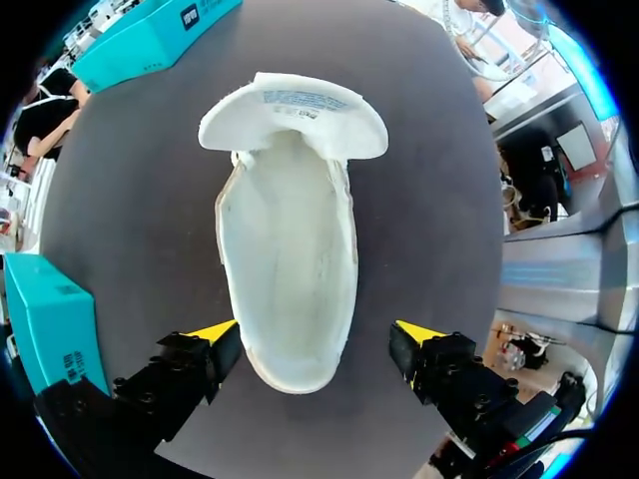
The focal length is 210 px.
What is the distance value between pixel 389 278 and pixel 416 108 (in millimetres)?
267

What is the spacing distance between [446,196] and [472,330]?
8.38 inches

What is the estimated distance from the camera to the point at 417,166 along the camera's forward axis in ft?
0.810

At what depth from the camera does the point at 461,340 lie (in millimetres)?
64

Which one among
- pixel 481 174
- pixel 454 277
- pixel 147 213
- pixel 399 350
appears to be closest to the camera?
pixel 399 350

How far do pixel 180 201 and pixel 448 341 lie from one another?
268 mm

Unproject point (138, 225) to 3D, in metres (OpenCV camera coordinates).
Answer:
(-0.225, -0.024, 0.193)

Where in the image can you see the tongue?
[292,124]

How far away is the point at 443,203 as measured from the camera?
24.9 cm

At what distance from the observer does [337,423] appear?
21.0cm

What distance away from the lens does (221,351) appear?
0.078 meters

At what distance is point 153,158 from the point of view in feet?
0.657

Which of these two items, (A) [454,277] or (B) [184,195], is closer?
(B) [184,195]

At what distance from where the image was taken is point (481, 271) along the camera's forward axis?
25.3cm

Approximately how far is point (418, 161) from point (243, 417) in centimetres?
41.7

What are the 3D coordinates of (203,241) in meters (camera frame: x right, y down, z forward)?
(-0.124, -0.003, 0.206)

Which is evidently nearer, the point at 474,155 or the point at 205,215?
the point at 205,215

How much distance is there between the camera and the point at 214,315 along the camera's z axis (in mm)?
202
